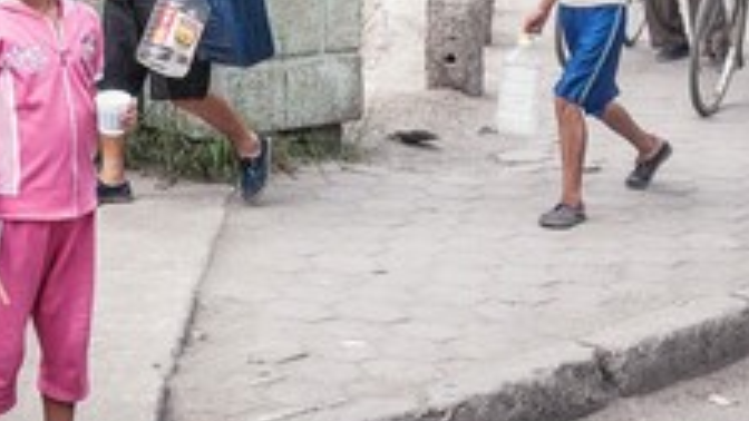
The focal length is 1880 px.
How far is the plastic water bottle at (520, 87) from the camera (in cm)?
683.2
